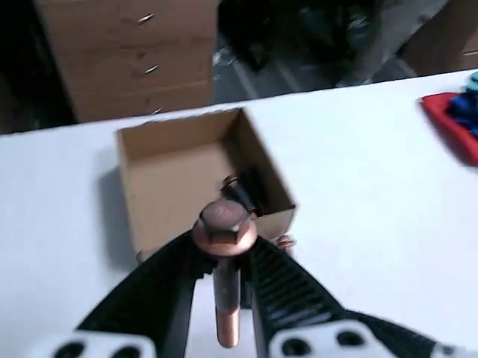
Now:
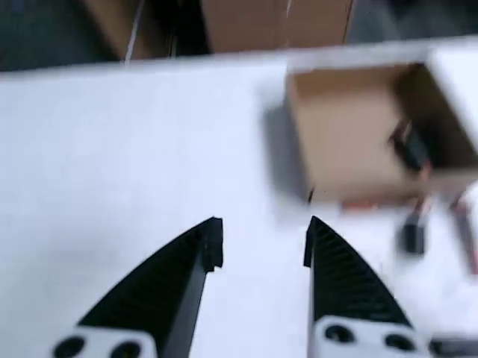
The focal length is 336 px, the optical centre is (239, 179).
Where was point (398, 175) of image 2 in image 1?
hidden
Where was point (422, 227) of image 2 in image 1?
hidden
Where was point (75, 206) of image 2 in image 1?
out of view
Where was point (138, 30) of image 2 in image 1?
out of view
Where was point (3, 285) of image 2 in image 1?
out of view
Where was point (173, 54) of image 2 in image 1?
[36, 127]
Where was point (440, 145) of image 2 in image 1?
[264, 190]
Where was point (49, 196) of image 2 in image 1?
out of view
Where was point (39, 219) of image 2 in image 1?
out of view
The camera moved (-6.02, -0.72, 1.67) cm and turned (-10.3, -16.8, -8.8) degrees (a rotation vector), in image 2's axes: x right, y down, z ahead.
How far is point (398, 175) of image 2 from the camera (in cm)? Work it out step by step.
Same point in image 1: hidden, so can't triangulate
Depth: about 33.8 cm
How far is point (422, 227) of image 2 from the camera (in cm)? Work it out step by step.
Same point in image 1: hidden, so can't triangulate
Depth: about 29.7 cm
